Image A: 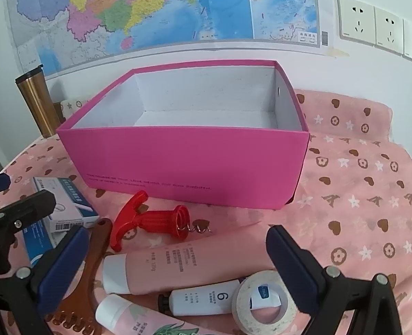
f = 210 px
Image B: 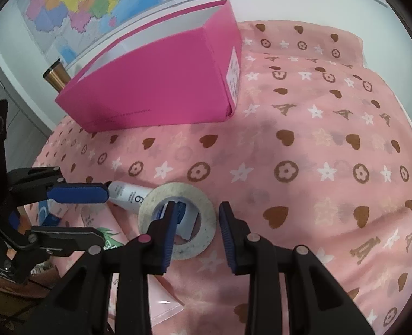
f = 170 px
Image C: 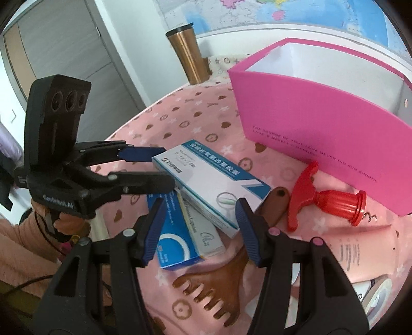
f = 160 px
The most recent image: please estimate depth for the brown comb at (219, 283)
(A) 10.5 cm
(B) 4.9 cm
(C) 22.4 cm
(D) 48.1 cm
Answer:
(A)
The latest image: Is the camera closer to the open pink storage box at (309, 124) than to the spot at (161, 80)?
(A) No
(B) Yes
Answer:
(B)
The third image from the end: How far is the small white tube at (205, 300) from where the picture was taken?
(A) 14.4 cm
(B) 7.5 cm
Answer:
(A)
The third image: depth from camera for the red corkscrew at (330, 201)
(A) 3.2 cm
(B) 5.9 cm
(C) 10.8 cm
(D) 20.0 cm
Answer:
(C)
